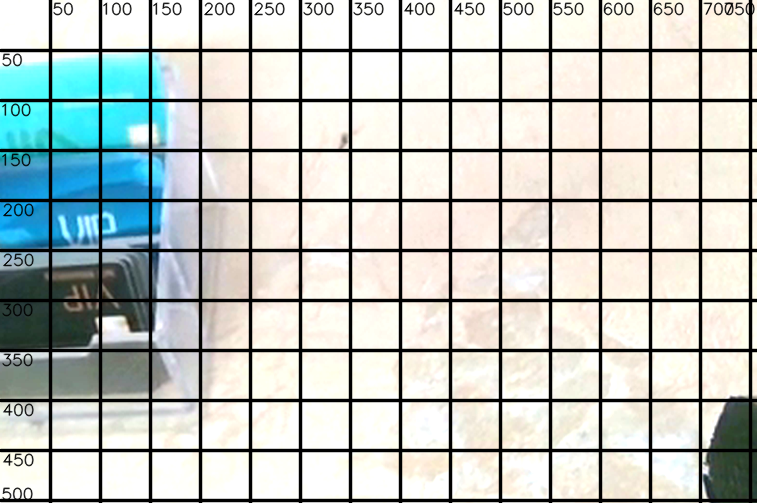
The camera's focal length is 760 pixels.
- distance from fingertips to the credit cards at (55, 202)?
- approx. 209 millimetres
